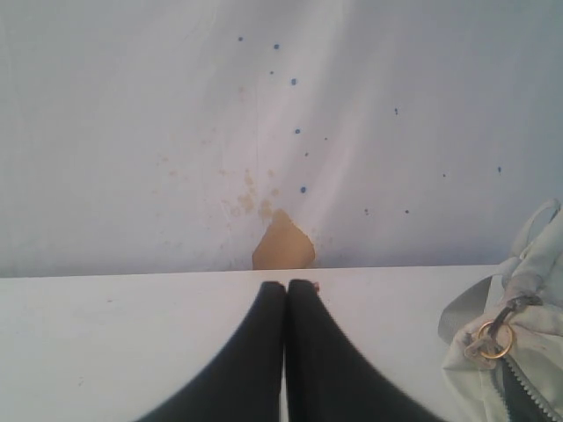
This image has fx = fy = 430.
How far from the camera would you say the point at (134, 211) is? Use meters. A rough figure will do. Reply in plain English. 0.78m.
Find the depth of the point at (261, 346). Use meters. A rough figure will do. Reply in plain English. It's about 0.08m away.
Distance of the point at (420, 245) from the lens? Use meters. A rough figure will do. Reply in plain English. The depth is 0.79m.
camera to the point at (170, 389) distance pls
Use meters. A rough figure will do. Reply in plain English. It's about 0.47m away.
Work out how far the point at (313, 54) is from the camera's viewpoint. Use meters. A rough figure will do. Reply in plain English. 0.71m from the camera.
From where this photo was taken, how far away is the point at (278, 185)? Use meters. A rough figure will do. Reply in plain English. Depth: 0.76m.
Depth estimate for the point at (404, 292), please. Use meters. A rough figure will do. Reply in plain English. 0.65m from the camera.
